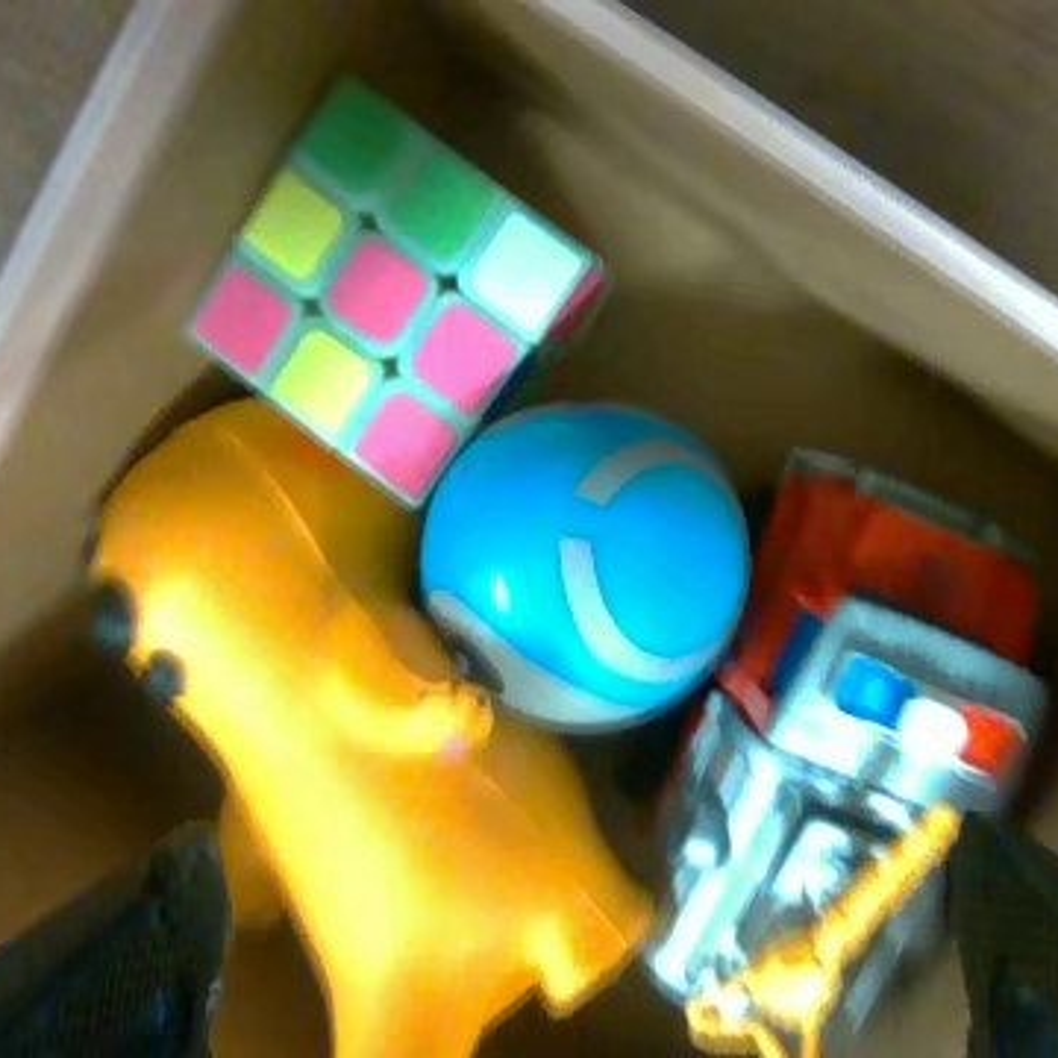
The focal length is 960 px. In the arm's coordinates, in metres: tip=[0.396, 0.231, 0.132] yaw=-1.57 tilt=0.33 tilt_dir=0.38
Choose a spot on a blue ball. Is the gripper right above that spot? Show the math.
Blue ball: at (583, 530)
Spot straight below the gripper: (614, 687)
Error right in the picture ≈ -0.005 m
Error up in the picture ≈ 0.026 m
Picture right, in the arm's axes = (cos(yaw), sin(yaw)) = (cos(-1.57), sin(-1.57)) = (0.001, -1.000)
Picture up, in the arm's axes = (-sin(yaw), cos(yaw)) = (1.000, 0.001)
Move = error right × picture right + error up × picture up = -0.005 × (0.001, -1.000) + 0.026 × (1.000, 0.001) = (0.026, 0.005) m
Target = tip + move = (0.396, 0.231) + (0.026, 0.005) = (0.422, 0.236) m
Distance to move = √(0.026² + 0.005²) = 0.026 m
Lined up (within 0.02 m)? 0.026 ≥ 0.02, so no
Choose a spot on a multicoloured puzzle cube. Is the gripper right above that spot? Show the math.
Multicoloured puzzle cube: at (401, 283)
Spot straight below the gripper: (614, 687)
Error right in the picture ≈ -0.041 m
Error up in the picture ≈ 0.068 m
Picture right, in the arm's axes = (cos(yaw), sin(yaw)) = (cos(-1.57), sin(-1.57)) = (0.001, -1.000)
Picture up, in the arm's axes = (-sin(yaw), cos(yaw)) = (1.000, 0.001)
Move = error right × picture right + error up × picture up = -0.041 × (0.001, -1.000) + 0.068 × (1.000, 0.001) = (0.068, 0.041) m
Target = tip + move = (0.396, 0.231) + (0.068, 0.041) = (0.464, 0.272) m
Distance to move = √(0.068² + 0.041²) = 0.079 m
Lined up (within 0.02 m)? 0.079 ≥ 0.02, so no
